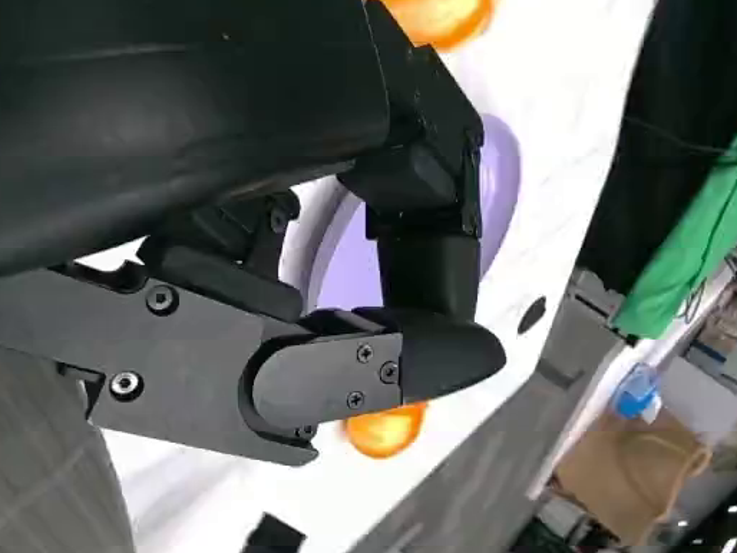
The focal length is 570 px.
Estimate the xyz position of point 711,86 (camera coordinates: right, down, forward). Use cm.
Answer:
(41.1, -22.9, 65.7)

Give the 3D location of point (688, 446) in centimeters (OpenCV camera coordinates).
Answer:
(68.2, 36.3, 114.8)

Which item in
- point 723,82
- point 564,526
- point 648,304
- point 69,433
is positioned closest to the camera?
point 723,82

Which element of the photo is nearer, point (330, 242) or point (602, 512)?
point (330, 242)

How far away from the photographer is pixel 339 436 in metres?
0.49

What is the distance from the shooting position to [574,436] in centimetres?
114.4

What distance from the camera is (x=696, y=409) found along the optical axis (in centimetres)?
469.2

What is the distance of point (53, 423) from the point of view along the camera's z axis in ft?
3.50

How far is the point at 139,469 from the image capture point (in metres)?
0.31

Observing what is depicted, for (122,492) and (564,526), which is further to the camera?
(564,526)

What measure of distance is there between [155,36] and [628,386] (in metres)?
1.28

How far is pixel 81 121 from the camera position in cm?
5.8

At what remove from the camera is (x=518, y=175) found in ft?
1.32

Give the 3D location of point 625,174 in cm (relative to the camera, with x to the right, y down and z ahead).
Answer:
(36.1, -14.5, 77.7)

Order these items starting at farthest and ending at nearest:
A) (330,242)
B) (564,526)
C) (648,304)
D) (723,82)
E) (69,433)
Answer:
(564,526), (69,433), (648,304), (723,82), (330,242)

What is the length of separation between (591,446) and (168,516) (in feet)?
3.53

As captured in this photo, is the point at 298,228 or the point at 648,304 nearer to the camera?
the point at 298,228

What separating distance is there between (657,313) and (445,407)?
0.42 m

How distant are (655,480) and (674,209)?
2.190 ft

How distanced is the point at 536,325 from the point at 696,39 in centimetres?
39.4

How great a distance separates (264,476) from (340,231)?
0.23 meters

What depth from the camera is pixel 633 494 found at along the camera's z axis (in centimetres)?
113.9

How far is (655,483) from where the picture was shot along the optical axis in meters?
1.13
